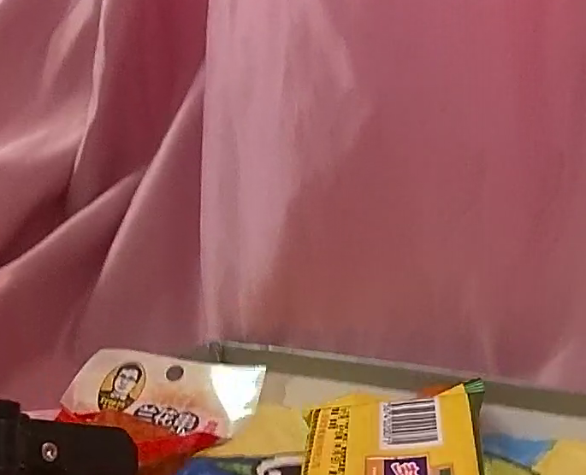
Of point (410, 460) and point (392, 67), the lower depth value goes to point (410, 460).
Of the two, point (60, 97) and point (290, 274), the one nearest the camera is point (290, 274).
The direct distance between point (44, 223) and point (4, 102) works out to 0.11 m.
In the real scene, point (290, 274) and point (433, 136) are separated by 0.10 m, point to point.
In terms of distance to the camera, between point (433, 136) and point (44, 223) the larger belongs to point (44, 223).
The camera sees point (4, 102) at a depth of 0.43 m.
